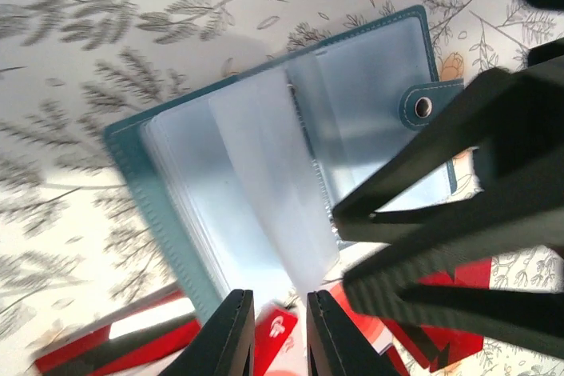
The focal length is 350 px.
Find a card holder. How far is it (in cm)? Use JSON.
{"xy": [244, 156], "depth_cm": 14.9}
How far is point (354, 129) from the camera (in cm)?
16.2
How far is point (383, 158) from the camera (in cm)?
17.1
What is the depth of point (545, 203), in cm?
7.2
